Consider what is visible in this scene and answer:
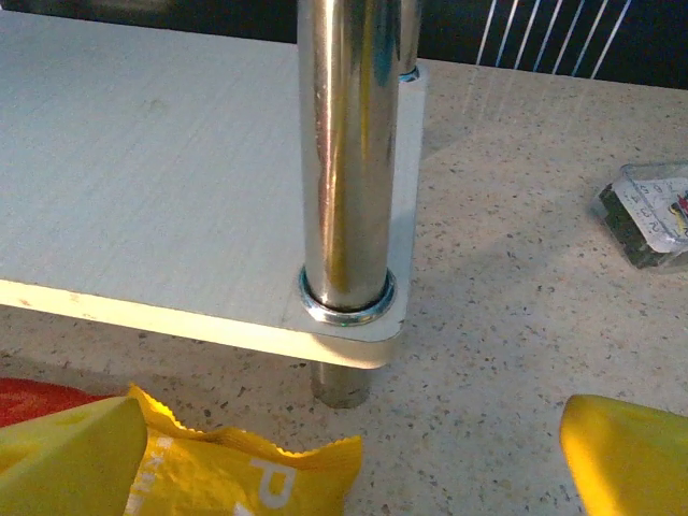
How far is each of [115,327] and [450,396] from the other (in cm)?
15.4

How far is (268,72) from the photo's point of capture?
0.231 meters

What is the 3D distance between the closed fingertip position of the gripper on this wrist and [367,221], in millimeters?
47

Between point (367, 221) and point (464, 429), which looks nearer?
point (367, 221)

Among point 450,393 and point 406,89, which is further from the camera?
point 406,89

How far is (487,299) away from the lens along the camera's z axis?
8.48 inches

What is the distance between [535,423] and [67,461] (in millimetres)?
166

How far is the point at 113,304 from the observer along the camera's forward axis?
127 mm

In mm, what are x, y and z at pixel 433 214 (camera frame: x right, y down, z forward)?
(54, -29, 257)

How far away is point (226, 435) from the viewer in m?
0.139

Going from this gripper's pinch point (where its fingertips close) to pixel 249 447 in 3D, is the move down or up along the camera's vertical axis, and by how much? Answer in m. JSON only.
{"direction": "down", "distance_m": 0.026}

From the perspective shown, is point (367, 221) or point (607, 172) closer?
point (367, 221)

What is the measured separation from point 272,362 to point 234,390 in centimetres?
2.0

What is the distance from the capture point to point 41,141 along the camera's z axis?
0.596 ft

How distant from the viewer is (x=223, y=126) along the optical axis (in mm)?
190

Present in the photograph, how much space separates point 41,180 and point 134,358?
82 millimetres

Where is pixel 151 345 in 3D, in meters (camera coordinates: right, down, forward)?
(-0.087, 0.037, 0.187)

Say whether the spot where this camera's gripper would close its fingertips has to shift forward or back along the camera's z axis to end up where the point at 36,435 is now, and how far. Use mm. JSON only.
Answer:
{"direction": "back", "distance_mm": 20}

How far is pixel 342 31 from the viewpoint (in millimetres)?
79

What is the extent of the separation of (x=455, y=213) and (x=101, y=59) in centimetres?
22.1

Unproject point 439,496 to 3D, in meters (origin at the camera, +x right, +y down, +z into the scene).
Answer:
(0.034, 0.086, 0.153)

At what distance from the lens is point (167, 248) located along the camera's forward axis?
139 mm

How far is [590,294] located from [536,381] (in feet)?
0.221

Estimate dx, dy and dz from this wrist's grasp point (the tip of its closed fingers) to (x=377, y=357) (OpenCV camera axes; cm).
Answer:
(0.8, -0.7, 3.1)

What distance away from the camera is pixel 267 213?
0.154m

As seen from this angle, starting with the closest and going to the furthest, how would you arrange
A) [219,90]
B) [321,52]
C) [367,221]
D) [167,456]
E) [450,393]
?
[321,52], [367,221], [167,456], [450,393], [219,90]

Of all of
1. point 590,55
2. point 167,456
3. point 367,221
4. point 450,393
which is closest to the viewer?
point 367,221
